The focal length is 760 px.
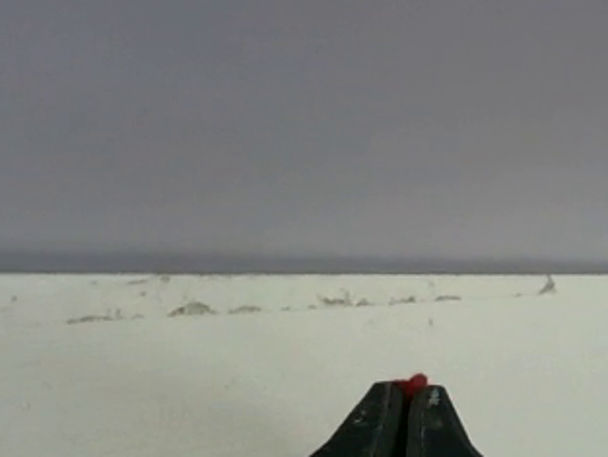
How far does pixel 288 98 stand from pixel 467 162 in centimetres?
9.6

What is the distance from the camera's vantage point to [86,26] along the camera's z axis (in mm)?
205

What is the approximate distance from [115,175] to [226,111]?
0.050 meters

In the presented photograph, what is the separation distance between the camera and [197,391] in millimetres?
319

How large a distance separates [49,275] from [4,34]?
0.130 m

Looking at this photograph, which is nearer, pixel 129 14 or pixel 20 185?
pixel 129 14

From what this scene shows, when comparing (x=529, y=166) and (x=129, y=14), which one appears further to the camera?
(x=529, y=166)

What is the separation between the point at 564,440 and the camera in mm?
404

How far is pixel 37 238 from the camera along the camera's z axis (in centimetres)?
30.1

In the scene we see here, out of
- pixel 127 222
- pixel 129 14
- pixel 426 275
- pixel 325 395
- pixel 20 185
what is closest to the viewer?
pixel 129 14

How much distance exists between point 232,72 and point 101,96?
37 mm

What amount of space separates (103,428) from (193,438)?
0.114ft

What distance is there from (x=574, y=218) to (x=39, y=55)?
0.915ft

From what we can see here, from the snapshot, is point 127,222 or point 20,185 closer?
point 20,185

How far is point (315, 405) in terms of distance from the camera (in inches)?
13.44

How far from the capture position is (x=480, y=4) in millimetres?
220

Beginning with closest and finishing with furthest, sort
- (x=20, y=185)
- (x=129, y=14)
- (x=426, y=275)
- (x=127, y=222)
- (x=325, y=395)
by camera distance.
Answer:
(x=129, y=14), (x=20, y=185), (x=127, y=222), (x=325, y=395), (x=426, y=275)

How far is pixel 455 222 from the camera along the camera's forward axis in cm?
36.7

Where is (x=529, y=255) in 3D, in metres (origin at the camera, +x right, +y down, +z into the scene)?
(0.131, 0.015, 0.431)

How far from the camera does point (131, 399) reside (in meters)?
0.305

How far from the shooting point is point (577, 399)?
0.423 m

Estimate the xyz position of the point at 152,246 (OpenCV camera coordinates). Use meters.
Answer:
(-0.061, 0.008, 0.326)

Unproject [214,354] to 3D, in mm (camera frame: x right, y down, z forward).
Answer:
(-37, 54, 330)
